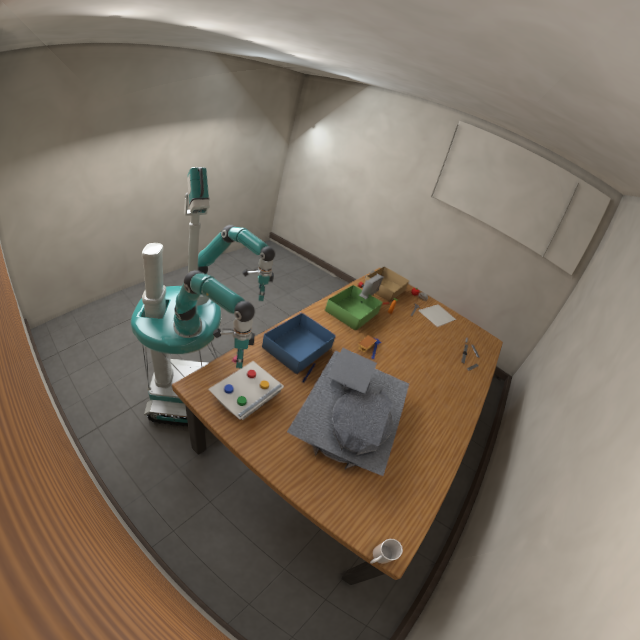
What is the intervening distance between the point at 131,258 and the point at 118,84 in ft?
5.627

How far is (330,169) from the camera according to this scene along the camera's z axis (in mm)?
3555

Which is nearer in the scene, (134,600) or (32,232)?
(134,600)

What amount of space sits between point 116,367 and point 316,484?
1918 millimetres

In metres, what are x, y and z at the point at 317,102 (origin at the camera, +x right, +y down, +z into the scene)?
(-0.030, -2.603, 3.259)

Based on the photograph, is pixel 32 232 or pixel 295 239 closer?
pixel 32 232

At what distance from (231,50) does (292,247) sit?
269.8cm

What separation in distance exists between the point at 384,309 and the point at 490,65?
1832mm

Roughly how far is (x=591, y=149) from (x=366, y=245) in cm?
268.1

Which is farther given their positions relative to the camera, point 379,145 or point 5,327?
point 379,145

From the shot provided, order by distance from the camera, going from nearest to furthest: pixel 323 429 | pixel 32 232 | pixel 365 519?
pixel 365 519
pixel 323 429
pixel 32 232

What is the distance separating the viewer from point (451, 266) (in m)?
3.162

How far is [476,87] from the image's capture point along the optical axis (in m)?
1.305

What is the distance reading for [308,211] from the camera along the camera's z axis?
3.986 meters

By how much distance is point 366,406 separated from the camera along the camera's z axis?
1.449 metres

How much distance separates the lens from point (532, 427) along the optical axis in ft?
5.862

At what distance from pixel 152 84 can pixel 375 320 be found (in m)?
2.727

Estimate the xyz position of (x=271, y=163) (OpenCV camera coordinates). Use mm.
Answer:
(-611, -1973, 3712)

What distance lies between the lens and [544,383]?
6.700 ft

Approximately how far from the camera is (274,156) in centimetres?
367.7

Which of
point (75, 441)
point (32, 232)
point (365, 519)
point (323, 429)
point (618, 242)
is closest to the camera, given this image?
point (365, 519)

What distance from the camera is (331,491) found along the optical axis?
1222 millimetres

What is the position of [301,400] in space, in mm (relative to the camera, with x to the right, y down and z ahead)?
(-93, 403, 1578)
